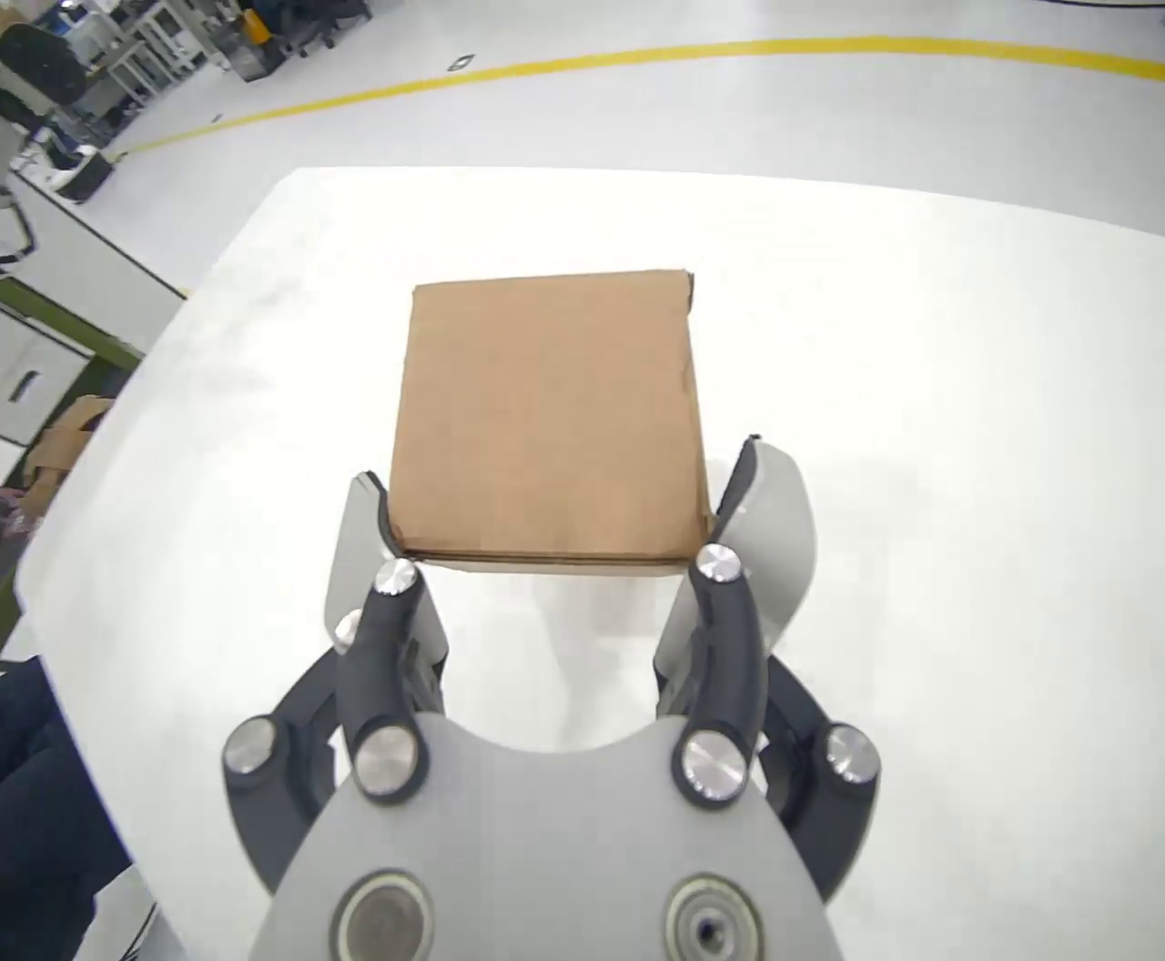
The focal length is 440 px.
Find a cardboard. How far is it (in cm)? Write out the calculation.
Pixel: (548, 421)
Endpoints: (396, 436), (698, 419)
Size in the image = √((698 - 396)² + (436 - 419)²) = 302 px
Actual size ≈ 7.4 cm
Depth = focal length · actual size / size in the image = 440 · 7.4 / 302 = 10.8 cm
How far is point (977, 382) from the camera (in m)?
0.19
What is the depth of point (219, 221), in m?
1.99
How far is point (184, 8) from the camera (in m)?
2.71
